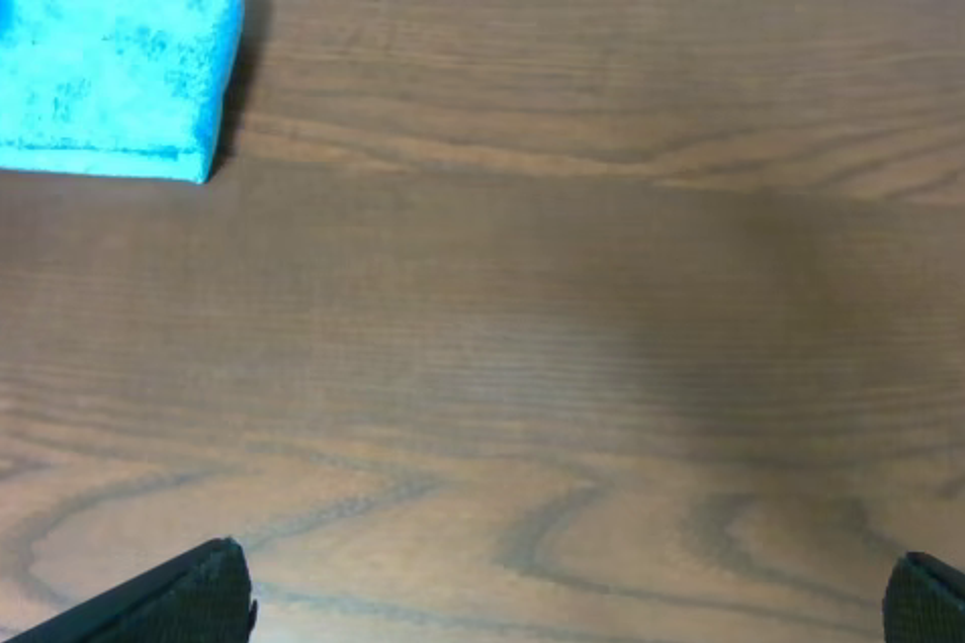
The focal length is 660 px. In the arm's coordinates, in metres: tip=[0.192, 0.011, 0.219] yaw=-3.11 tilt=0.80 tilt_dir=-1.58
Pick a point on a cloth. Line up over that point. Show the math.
Cloth: at (71, 83)
Spot straight below the gripper: (543, 610)
Error right in the image: about -0.256 m
Error up in the image: about 0.259 m
Image right, in the arm's axes = (cos(yaw), sin(yaw)) = (cos(-3.11), sin(-3.11)) = (-1.000, -0.032)
Image up, in the arm's axes = (-sin(yaw), cos(yaw)) = (0.032, -1.000)
Move = error right * image right + error up * image up = -0.256 * (-1.000, -0.032) + 0.259 * (0.032, -1.000) = (0.264, -0.251) m
Goal = tip + move = (0.192, 0.011) + (0.264, -0.251) = (0.456, -0.240) m
Length of the move = sqrt(0.264^2 + (-0.251)^2) = 0.364 m
Lined up before the move (within 0.02 m)? 0.364 >= 0.02, so no
